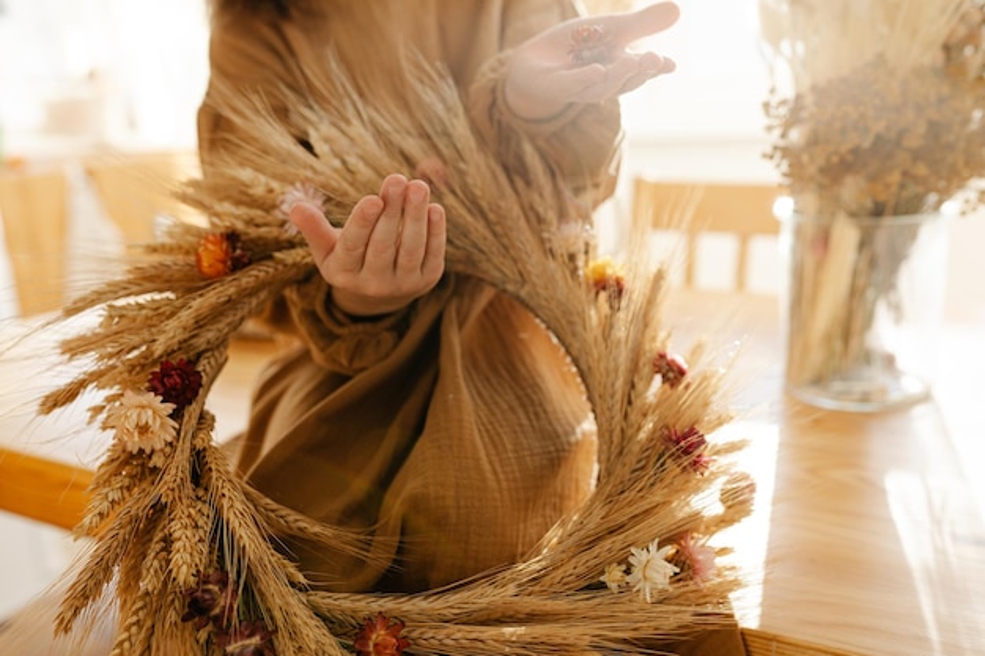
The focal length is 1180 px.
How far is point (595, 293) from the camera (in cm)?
95.8
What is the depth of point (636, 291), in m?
0.947
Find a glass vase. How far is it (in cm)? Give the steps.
Pixel: (863, 307)
Edges: (852, 409), (872, 217)
Span in pixels = √((872 - 852)² + (409 - 217)²) = 193 px
Actual span ≈ 20.7 cm
Distance = focal length · actual span / span in pixels = 1180 · 20.7 / 193 = 126.6 cm
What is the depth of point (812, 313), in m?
1.277
